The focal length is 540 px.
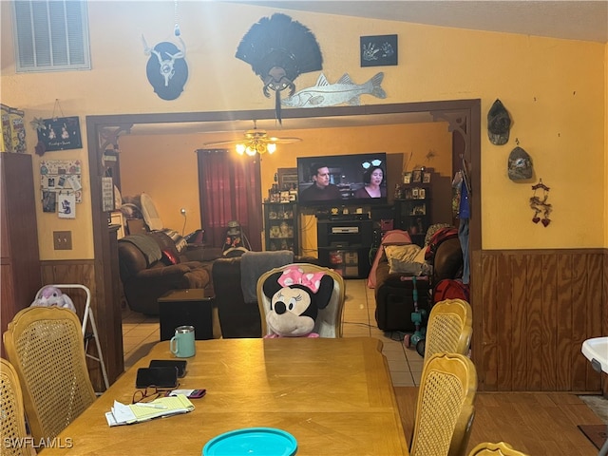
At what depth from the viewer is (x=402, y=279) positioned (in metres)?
4.73

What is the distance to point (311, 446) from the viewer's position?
1483 mm

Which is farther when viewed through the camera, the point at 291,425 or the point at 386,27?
the point at 386,27

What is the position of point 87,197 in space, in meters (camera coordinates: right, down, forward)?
(-1.48, -0.21, 3.69)

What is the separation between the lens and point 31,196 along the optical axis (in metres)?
3.63

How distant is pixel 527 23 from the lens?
3100 mm

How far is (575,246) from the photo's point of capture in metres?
3.45

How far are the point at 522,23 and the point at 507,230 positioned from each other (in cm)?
125

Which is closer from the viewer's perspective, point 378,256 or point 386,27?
point 386,27

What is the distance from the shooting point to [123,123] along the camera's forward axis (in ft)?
11.9

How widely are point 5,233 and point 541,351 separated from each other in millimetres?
3467

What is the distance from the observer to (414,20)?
132 inches

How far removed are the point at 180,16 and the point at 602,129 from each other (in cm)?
280

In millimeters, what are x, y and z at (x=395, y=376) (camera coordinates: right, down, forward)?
(661, 1072, 3881)

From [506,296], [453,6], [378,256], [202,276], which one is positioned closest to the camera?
[453,6]

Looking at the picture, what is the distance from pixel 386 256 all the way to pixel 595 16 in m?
3.86

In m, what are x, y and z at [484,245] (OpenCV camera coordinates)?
(1.17, 0.11, 3.49)

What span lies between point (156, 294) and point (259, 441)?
436cm

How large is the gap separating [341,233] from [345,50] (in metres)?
4.56

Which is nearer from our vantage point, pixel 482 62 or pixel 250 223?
pixel 482 62

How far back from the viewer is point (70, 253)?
147 inches

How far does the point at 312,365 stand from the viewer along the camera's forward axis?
216cm

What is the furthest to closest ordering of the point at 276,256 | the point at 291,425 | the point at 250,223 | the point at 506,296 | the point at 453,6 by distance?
the point at 250,223 → the point at 276,256 → the point at 506,296 → the point at 453,6 → the point at 291,425
